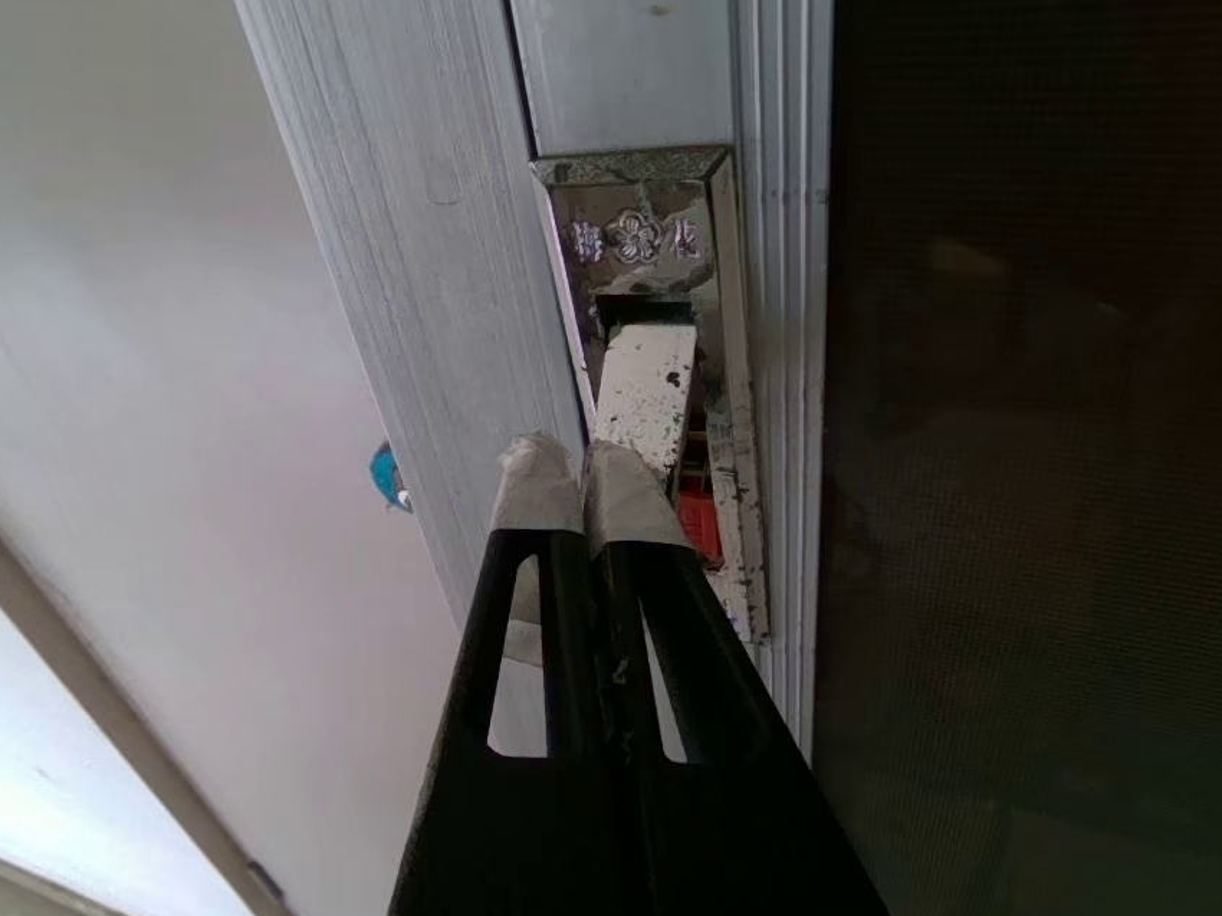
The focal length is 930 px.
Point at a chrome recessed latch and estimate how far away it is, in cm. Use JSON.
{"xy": [653, 384], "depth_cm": 13.7}
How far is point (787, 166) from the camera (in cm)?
11.6
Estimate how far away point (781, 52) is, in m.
0.11
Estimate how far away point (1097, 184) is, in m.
0.12
